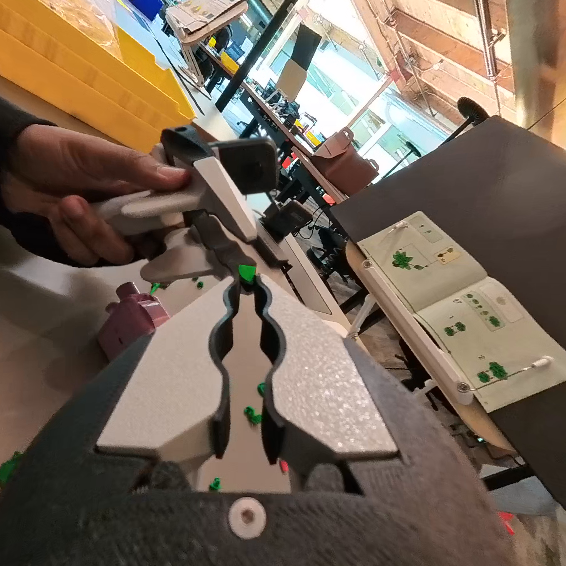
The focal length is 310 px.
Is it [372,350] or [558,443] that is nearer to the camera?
[558,443]

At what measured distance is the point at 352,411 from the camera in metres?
0.07

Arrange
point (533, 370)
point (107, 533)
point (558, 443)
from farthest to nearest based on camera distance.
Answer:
point (533, 370) > point (558, 443) > point (107, 533)

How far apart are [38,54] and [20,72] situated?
34mm

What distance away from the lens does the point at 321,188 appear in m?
2.36

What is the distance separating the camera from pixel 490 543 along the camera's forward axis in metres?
0.05

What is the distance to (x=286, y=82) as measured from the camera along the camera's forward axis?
2.74 metres

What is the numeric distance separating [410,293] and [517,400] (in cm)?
15.8

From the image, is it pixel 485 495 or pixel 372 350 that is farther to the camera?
pixel 372 350

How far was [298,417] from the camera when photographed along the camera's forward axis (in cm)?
6.9

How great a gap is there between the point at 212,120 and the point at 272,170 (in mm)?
833

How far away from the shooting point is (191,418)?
65 mm

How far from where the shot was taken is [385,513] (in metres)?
0.05

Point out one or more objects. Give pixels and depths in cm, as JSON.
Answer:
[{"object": "dark slanted stand", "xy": [518, 214], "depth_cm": 44.6}, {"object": "open instruction booklet", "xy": [446, 306], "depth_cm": 40.8}, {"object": "pink block", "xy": [129, 320], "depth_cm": 20.5}]

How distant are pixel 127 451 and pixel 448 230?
0.49 metres

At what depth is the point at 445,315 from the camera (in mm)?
401

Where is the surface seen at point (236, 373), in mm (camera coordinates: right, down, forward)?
(-51, 97, 315)

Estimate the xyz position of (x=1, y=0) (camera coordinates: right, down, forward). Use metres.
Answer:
(-0.300, -0.297, 0.316)
